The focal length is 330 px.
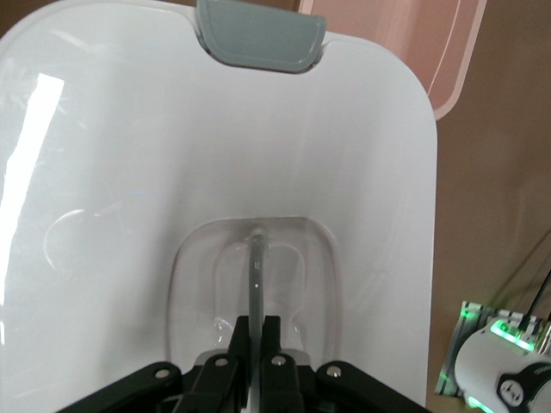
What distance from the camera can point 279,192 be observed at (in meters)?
0.190

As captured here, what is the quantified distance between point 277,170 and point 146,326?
109mm

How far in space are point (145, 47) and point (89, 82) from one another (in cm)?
3.1

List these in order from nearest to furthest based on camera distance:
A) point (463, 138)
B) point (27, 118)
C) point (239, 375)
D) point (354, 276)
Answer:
1. point (239, 375)
2. point (27, 118)
3. point (354, 276)
4. point (463, 138)

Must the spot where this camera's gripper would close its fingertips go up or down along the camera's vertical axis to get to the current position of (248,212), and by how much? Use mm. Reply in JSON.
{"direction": "up", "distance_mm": 61}

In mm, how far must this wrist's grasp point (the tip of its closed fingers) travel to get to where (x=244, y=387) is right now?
38

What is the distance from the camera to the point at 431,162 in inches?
7.87

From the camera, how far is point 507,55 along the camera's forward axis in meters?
0.608

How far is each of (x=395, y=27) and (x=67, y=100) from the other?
0.398 m

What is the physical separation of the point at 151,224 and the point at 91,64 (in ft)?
0.262

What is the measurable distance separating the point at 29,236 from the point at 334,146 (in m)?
0.159

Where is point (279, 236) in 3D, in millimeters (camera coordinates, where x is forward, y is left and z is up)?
(193, -1, -15)

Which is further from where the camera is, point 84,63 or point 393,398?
point 84,63

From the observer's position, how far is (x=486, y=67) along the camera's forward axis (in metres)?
0.599

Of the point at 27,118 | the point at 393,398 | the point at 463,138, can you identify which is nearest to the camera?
the point at 393,398

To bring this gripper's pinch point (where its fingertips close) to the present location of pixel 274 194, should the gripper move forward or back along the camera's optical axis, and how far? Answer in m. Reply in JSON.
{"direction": "forward", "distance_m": 0.026}

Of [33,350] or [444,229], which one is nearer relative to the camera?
[33,350]

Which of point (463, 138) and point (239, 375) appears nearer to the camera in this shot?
point (239, 375)

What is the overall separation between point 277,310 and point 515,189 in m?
0.662

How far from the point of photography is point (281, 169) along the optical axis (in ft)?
0.616

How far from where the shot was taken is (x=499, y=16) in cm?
59.4

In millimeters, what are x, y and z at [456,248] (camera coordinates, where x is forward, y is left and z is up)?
(630, -339, -72)

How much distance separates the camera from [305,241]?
19.7 cm

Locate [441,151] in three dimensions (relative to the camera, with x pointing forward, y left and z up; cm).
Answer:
(59.3, -29.1, 10.6)

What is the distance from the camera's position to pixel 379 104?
0.630ft

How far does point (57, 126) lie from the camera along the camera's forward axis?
152 millimetres

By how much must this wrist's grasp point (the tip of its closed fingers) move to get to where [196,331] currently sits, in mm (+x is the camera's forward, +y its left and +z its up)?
(17, 34, -4)
